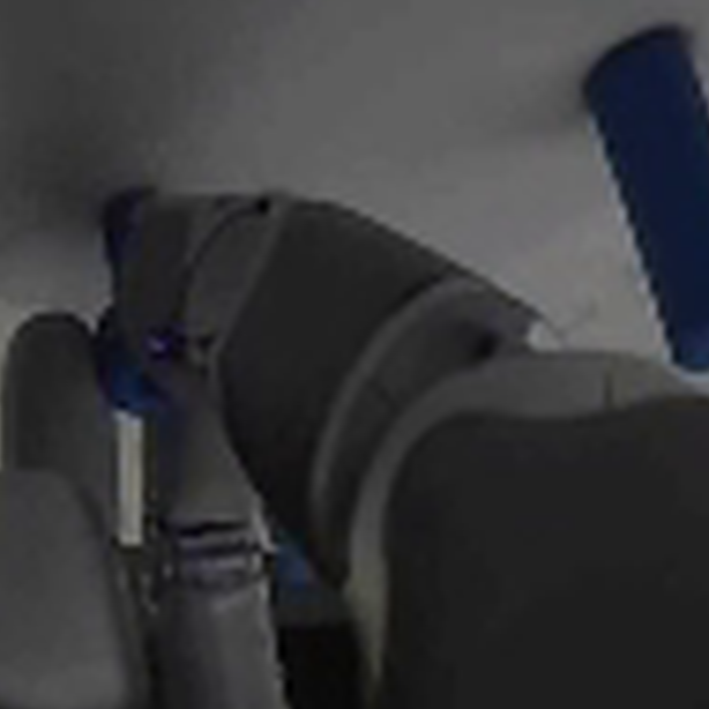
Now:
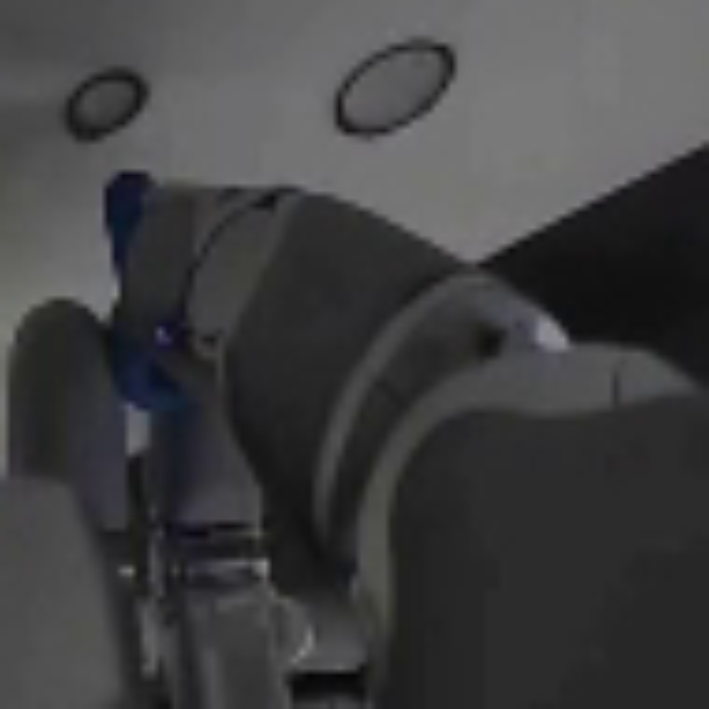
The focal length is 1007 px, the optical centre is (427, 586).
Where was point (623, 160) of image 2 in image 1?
out of view
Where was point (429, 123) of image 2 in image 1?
out of view
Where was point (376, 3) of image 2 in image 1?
out of view
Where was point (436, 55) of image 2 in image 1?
out of view
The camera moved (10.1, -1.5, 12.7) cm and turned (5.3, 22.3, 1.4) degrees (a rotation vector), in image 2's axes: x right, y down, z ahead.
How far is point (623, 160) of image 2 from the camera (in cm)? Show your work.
Same point in image 1: out of view, so can't triangulate
Depth ≈ 23.9 cm
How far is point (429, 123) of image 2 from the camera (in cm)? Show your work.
Same point in image 1: out of view, so can't triangulate
Depth ≈ 17.8 cm
